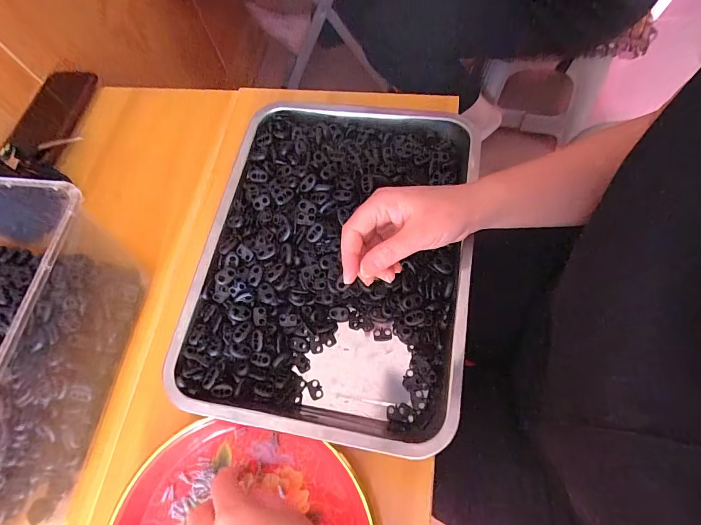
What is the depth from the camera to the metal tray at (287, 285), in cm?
38.7
